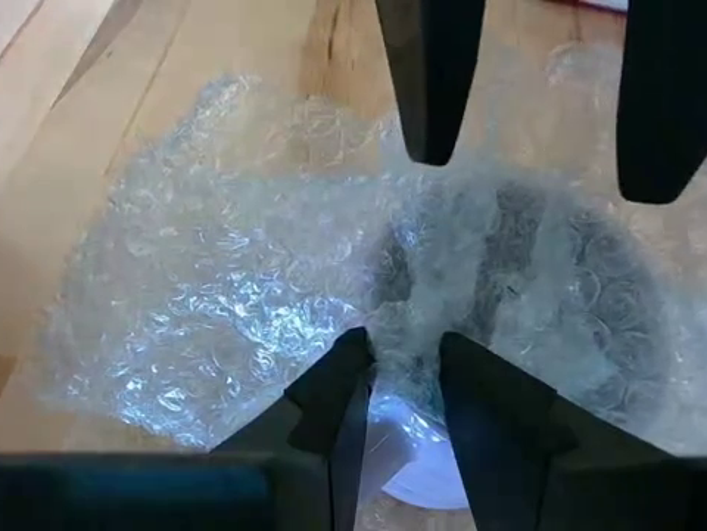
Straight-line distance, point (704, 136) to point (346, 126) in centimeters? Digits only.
22.4

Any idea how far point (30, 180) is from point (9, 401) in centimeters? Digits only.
11.9

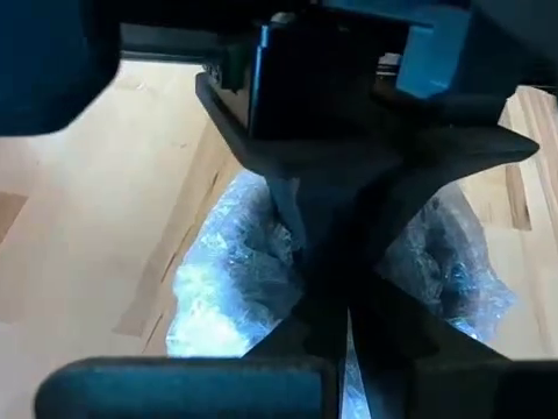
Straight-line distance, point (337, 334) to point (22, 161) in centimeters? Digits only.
26.4

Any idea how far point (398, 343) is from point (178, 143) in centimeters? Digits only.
23.6

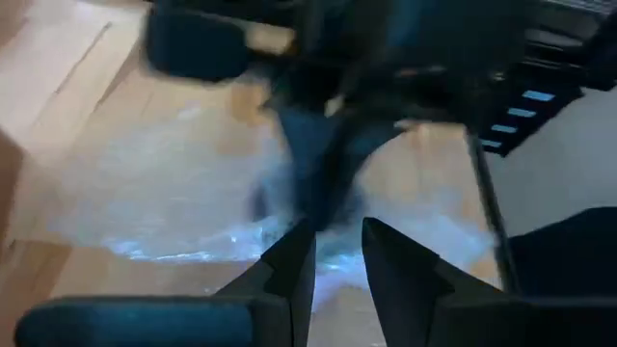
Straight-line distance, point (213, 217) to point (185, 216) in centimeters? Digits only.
2.5

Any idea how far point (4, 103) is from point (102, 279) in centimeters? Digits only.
22.7

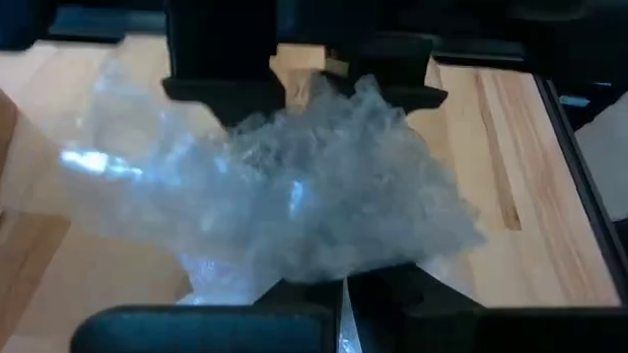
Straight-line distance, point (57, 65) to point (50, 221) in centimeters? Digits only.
16.2

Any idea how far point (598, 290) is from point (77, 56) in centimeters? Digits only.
48.0

